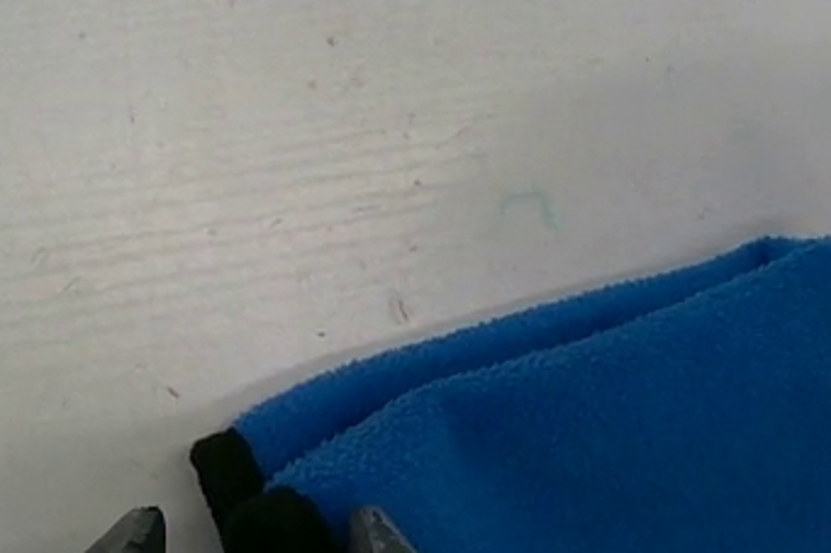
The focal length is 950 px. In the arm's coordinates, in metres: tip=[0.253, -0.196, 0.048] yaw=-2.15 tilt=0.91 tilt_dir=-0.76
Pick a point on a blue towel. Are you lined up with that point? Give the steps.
Blue towel: at (644, 468)
Spot straight below the gripper: (252, 519)
Error right in the picture ≈ 0.075 m
Error up in the picture ≈ 0.007 m
Picture right, in the arm's axes = (cos(yaw), sin(yaw)) = (cos(-2.15), sin(-2.15)) = (-0.547, -0.837)
Picture up, in the arm's axes = (-sin(yaw), cos(yaw)) = (0.837, -0.547)
Move = error right × picture right + error up × picture up = 0.075 × (-0.547, -0.837) + 0.007 × (0.837, -0.547) = (-0.035, -0.067) m
Goal = tip + move = (0.253, -0.196) + (-0.035, -0.067) = (0.218, -0.263) m
Distance to move = √((-0.035)² + (-0.067)²) = 0.076 m
Lined up (within 0.02 m)? 0.076 ≥ 0.02, so no
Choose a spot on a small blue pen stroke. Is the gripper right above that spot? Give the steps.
Small blue pen stroke: at (534, 198)
Spot straight below the gripper: (252, 519)
Error right in the picture ≈ 0.067 m
Error up in the picture ≈ 0.063 m
Picture right, in the arm's axes = (cos(yaw), sin(yaw)) = (cos(-2.15), sin(-2.15)) = (-0.547, -0.837)
Picture up, in the arm's axes = (-sin(yaw), cos(yaw)) = (0.837, -0.547)
Move = error right × picture right + error up × picture up = 0.067 × (-0.547, -0.837) + 0.063 × (0.837, -0.547) = (0.016, -0.091) m
Goal = tip + move = (0.253, -0.196) + (0.016, -0.091) = (0.269, -0.287) m
Distance to move = √(0.016² + (-0.091)²) = 0.092 m
Lined up (within 0.02 m)? 0.092 ≥ 0.02, so no
